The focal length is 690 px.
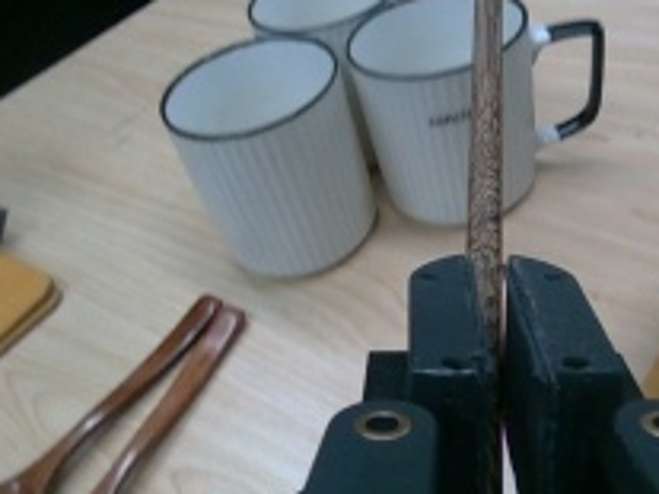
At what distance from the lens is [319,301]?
1.167 ft

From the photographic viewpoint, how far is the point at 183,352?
350 mm

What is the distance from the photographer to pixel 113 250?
1.421ft

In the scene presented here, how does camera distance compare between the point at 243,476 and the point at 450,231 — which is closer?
the point at 243,476

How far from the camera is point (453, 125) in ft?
1.037

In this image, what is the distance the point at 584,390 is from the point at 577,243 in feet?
0.921

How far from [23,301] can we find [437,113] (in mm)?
252

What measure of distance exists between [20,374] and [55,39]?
1.231 m

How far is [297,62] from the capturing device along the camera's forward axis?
36.1 cm

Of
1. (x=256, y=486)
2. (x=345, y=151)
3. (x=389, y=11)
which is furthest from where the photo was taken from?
(x=389, y=11)

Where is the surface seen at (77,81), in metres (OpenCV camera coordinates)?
(-0.207, -0.138, 0.616)

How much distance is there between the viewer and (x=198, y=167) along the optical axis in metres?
0.327

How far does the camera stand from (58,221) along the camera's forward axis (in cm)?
47.1

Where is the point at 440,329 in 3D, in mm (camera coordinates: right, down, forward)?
(14, 10, 83)

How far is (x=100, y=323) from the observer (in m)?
0.389

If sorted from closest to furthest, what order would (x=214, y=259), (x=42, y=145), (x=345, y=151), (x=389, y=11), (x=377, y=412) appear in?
(x=377, y=412) < (x=345, y=151) < (x=389, y=11) < (x=214, y=259) < (x=42, y=145)

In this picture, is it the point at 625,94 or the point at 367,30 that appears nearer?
the point at 367,30

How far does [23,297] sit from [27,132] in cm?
21.1

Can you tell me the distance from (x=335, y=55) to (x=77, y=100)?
1.070 ft

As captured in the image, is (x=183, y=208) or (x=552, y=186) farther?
(x=183, y=208)

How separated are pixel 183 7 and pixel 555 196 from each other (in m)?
0.452

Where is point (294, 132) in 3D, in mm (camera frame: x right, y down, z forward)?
(-14, -50, 309)

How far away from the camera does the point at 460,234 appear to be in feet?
1.195
